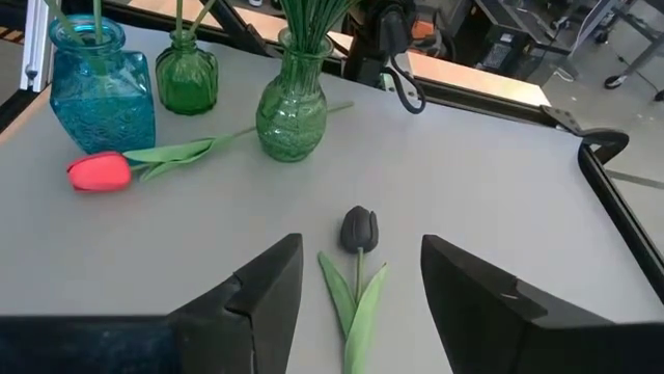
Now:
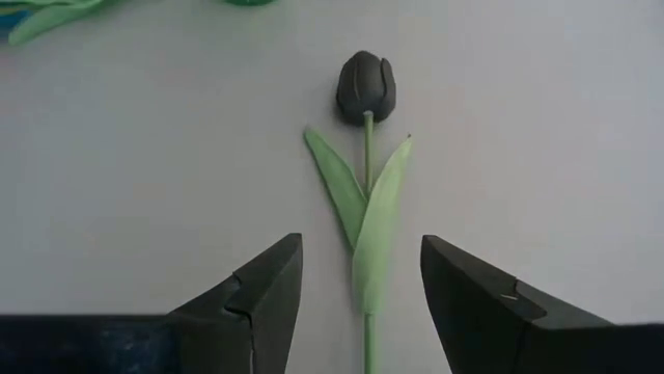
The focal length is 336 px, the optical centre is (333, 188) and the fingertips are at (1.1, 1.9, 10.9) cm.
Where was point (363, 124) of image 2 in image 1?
[357, 254]
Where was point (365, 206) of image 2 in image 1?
[355, 310]
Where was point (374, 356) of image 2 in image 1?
out of view
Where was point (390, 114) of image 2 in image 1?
[374, 249]
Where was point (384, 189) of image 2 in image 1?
[368, 299]
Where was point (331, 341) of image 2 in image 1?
out of view
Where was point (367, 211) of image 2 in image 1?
[356, 313]
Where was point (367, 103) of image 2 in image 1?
[360, 242]
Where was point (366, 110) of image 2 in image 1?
[359, 246]
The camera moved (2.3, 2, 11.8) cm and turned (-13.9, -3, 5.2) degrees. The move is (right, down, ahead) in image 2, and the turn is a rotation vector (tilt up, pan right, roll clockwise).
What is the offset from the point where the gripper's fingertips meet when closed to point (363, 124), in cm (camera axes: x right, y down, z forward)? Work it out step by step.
In image 1: (357, 254)
Lens distortion: small
With the camera's turn undone = (357, 254) rotated by (13.9, 3, -5.2) degrees = (376, 169)
Parallax in y = 169 - 124 = 45 px
Pixels from centre = 169 - 188 = -19 px
Depth = (focal length * move down - pixels from centre * move ahead) / parallax = (336 * 2 - (-19) * 11.8) / 45 = (672 - (-224.2)) / 45 = 896.2 / 45 = 19.9 cm
Right of the camera = (x - centre x) * depth / focal length = (363 - 333) * 19.9 / 336 = 1.8 cm
Down from the camera = (y - centre y) * depth / focal length = (124 - 188) * 19.9 / 336 = -3.8 cm
From the fingertips = (right, down, depth) - fingertips = (1.8, -3.8, 19.9) - (1.1, 1.9, 10.9) = (0.7, -5.7, 9.0) cm
Between the fingers? no
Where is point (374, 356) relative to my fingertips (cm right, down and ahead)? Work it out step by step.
In image 1: out of view, so can't triangulate
Estimated depth ≈ 15.3 cm
Right of the camera = (x - centre x) * depth / focal length = (374 - 333) * 15.3 / 336 = 1.9 cm
Down from the camera = (y - centre y) * depth / focal length = (356 - 188) * 15.3 / 336 = 7.7 cm
From the fingertips = (right, down, depth) - fingertips = (1.9, 7.7, 15.3) - (1.1, 1.9, 10.9) = (0.8, 5.8, 4.4) cm
Between the fingers? no
